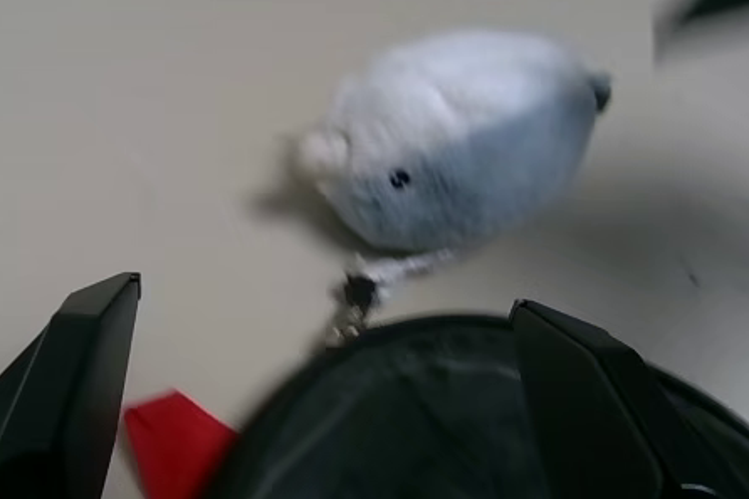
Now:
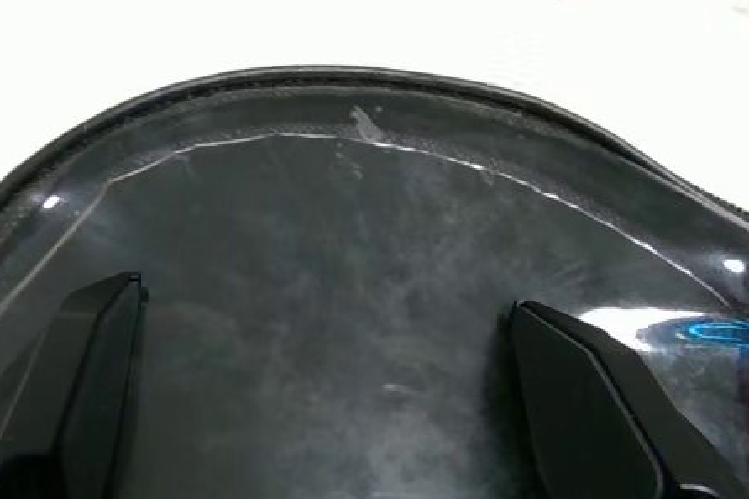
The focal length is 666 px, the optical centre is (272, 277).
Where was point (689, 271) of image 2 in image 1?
out of view
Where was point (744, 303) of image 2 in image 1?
out of view
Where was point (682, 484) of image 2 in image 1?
on the gripper
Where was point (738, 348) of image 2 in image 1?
out of view
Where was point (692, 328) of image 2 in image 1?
out of view
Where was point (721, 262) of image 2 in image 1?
out of view
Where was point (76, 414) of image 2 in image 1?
on the gripper
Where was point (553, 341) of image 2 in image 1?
on the gripper
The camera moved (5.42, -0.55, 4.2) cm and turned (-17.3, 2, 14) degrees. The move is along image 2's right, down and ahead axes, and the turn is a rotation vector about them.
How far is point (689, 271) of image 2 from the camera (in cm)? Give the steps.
Match in image 1: out of view, so can't triangulate
Depth ~ 13.4 cm
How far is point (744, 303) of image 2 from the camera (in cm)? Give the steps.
Match in image 1: out of view, so can't triangulate
Depth ~ 13.3 cm
